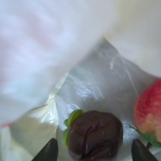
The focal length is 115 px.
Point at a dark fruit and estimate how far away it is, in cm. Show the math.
Location: (95, 131)
Edges: (69, 131), (118, 149)
Apparent span = √((118 − 69)² + (149 − 131)²) = 52 px
Actual span ≈ 5.0 cm
Depth = focal length × actual span ÷ apparent span = 115 × 5.0 ÷ 52 = 11.1 cm
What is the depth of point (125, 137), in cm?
14.3
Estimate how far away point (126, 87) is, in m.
0.147
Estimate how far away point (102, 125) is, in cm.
10.9
